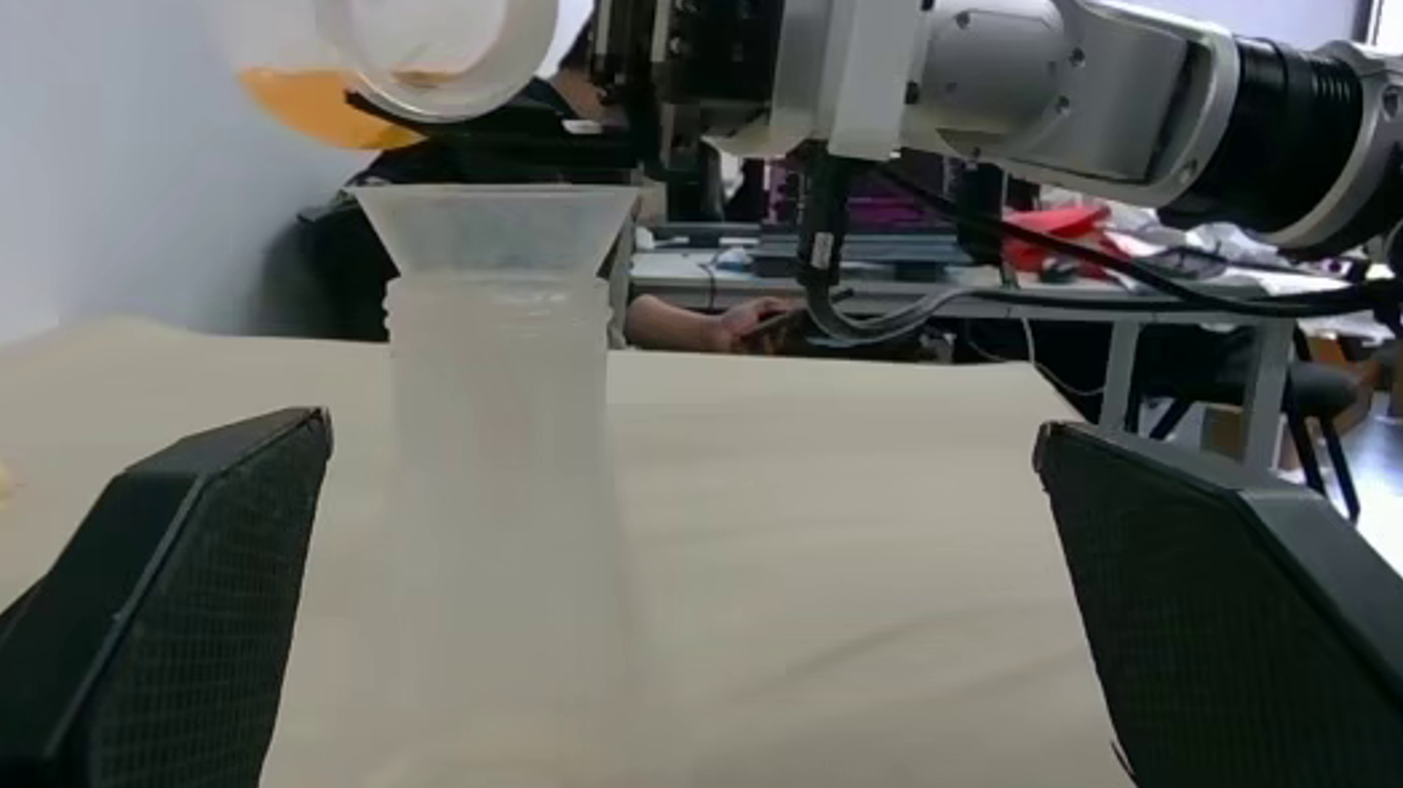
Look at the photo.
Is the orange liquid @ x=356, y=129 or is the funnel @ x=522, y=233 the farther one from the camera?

the orange liquid

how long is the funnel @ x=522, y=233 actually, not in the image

approximately 4 centimeters

